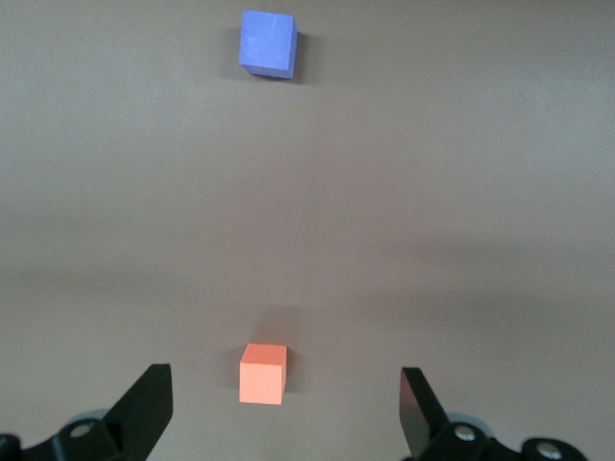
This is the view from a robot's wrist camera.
Tell me: the spot at pixel column 429, row 412 or the spot at pixel column 275, row 152, which is nearer the camera?
Answer:
The spot at pixel column 429, row 412.
Tell me: the spot at pixel column 493, row 30 or the spot at pixel column 126, row 303, which is nearer the camera?
Answer:
The spot at pixel column 493, row 30.
what is distance of the spot at pixel column 525, row 235 to the camera
Answer:
Around 54.1 centimeters.
Kindly provide the distance between the spot at pixel column 44, row 153 and the spot at pixel column 525, row 235.
Answer:
Around 69.1 centimeters.
